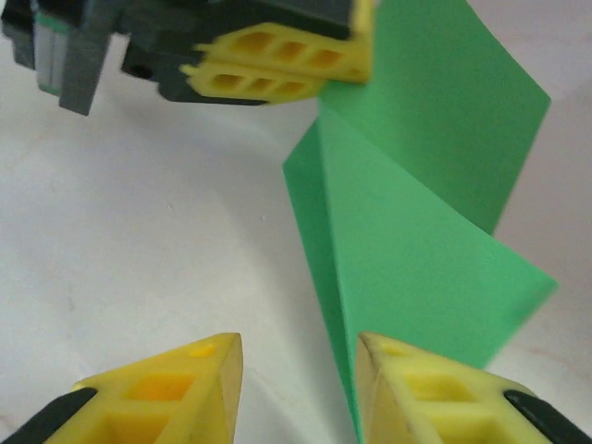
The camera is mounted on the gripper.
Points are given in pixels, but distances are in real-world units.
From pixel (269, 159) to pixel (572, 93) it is 16 cm.
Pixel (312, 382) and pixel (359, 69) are 11 cm apart.
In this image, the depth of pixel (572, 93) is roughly 18 cm.
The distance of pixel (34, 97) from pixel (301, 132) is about 15 cm.
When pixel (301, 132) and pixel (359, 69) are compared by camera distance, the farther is pixel (301, 132).
